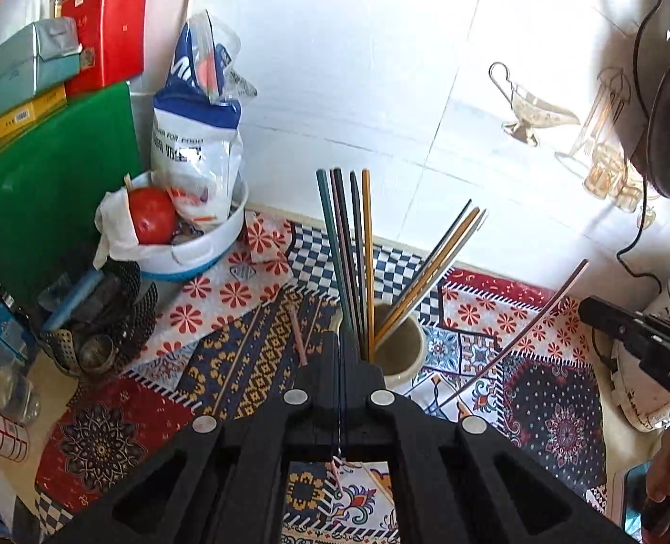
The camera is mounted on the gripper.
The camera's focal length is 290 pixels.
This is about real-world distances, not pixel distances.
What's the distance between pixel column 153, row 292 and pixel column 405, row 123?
Straight line: 34.9 centimetres.
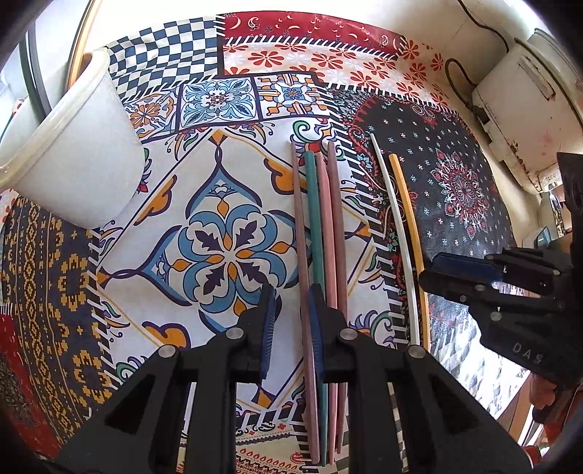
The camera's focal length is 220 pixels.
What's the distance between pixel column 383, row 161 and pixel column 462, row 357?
Straight line: 19.7 centimetres.
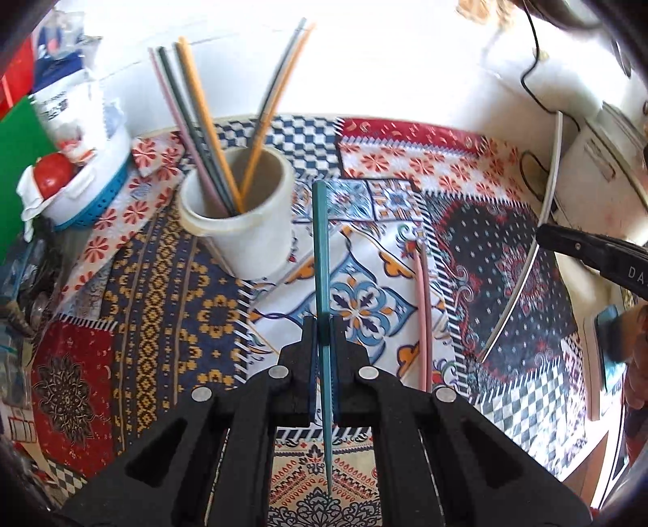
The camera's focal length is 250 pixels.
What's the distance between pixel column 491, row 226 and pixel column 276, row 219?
Straight line: 29.5 centimetres.
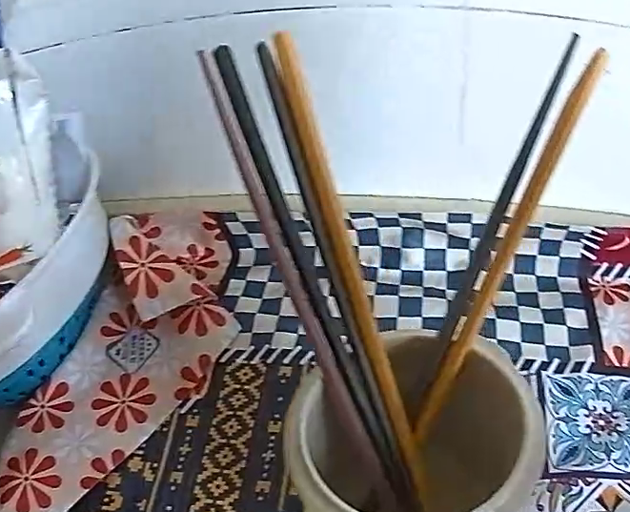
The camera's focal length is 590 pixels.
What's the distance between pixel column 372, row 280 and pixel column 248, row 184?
Straight line: 18.8 centimetres.
